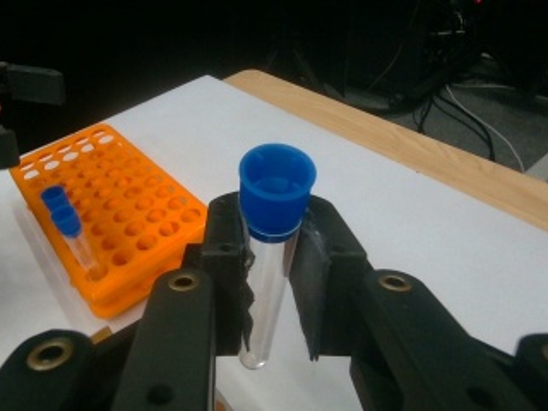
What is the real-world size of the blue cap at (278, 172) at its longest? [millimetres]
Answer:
19mm
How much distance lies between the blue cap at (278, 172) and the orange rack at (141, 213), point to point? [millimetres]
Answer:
276mm
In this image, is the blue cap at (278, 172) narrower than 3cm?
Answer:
yes
